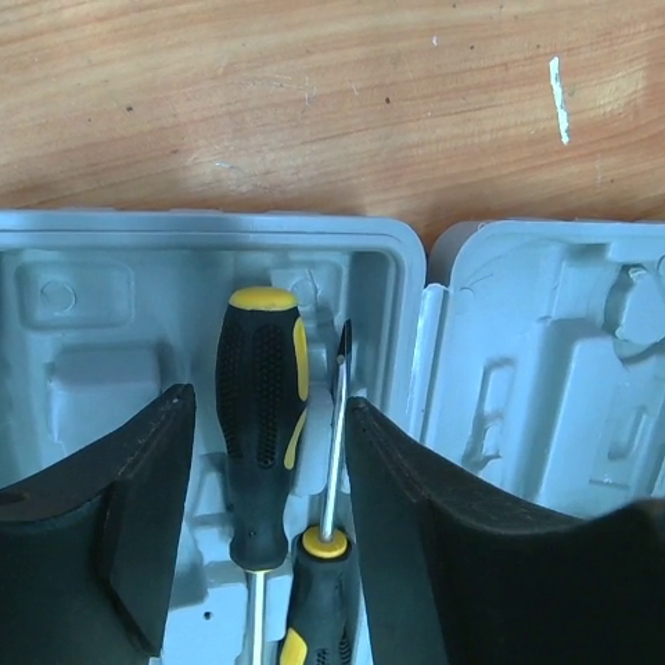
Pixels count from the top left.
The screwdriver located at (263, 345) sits 21mm from the gripper's fingertips.
